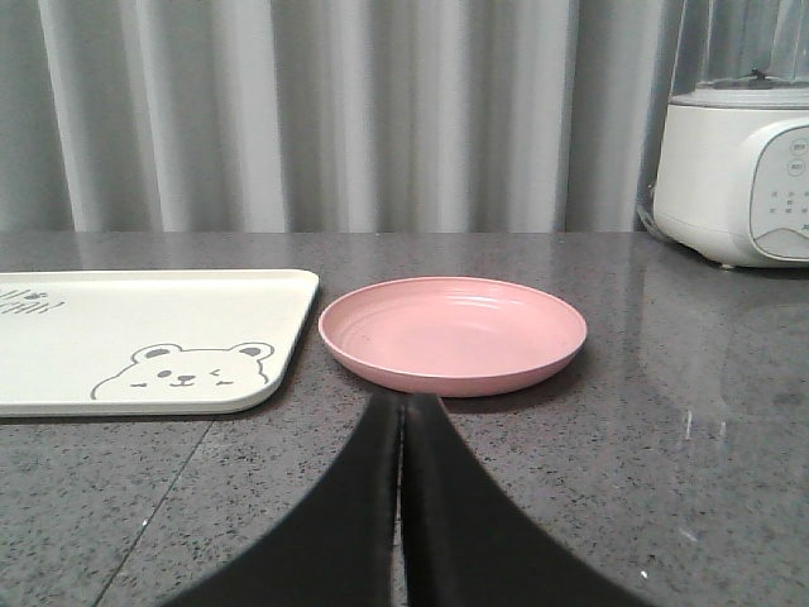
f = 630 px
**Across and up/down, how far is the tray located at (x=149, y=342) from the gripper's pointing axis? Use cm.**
Move the gripper 19.5 centimeters left and 14.7 centimeters down.

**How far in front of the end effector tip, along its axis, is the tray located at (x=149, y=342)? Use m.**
That'd be 0.344 meters.

